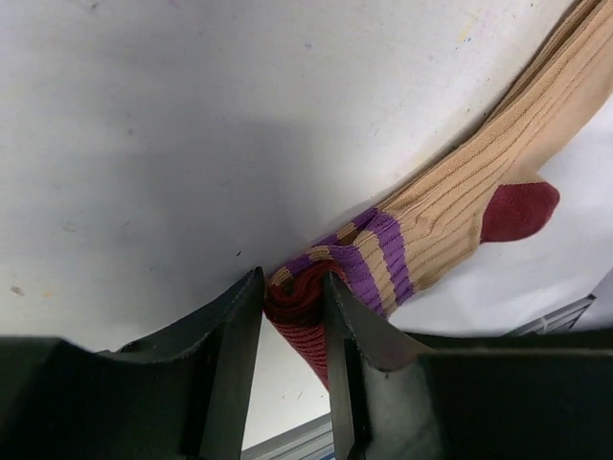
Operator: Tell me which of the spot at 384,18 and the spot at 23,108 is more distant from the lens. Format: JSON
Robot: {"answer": "spot at 384,18"}
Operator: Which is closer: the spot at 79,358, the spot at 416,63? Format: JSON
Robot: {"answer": "spot at 79,358"}
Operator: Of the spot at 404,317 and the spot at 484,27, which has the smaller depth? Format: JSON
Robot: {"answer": "spot at 484,27"}
